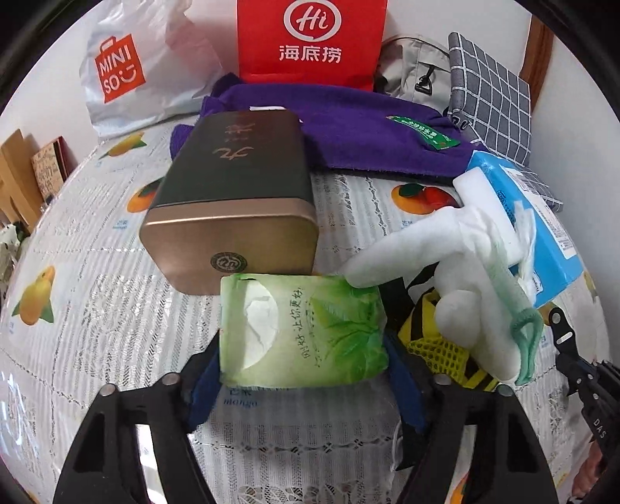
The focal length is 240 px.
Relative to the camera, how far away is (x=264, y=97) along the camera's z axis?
277mm

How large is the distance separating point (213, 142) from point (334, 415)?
0.16 meters

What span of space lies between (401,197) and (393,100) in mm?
248

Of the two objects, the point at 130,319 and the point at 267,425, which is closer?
the point at 267,425

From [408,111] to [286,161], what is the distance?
340 millimetres

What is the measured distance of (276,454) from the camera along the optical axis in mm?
88

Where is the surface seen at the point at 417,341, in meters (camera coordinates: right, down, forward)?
(0.056, 0.037, 0.107)

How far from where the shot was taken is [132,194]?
0.18 m

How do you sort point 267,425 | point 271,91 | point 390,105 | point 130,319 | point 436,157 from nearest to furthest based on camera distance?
point 267,425 < point 130,319 < point 436,157 < point 271,91 < point 390,105

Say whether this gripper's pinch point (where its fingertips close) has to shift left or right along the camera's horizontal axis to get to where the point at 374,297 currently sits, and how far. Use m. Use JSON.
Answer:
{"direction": "right", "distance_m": 0.032}

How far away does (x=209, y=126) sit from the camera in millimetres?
129

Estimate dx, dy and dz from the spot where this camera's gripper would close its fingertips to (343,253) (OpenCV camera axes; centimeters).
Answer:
(2.5, -4.5, 2.7)

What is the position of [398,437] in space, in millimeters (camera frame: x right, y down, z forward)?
(48, 87, 94)

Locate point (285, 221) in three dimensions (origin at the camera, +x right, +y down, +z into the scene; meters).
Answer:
(-0.008, -0.018, 0.091)

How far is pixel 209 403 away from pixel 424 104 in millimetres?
480

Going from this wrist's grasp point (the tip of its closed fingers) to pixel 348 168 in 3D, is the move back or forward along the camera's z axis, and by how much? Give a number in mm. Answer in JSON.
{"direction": "forward", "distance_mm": 65}

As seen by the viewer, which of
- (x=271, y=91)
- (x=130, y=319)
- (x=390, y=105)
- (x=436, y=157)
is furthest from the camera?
(x=390, y=105)

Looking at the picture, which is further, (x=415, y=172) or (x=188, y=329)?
(x=415, y=172)

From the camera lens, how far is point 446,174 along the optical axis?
0.20 m

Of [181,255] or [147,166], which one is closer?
[181,255]

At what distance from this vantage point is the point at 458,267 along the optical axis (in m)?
0.10

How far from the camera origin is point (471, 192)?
0.481 ft

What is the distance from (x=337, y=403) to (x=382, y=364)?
0.106 ft

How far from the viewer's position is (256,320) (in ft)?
0.31

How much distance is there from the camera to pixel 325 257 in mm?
154

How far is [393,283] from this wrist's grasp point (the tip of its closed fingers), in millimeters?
62

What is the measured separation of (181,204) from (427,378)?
0.12 m
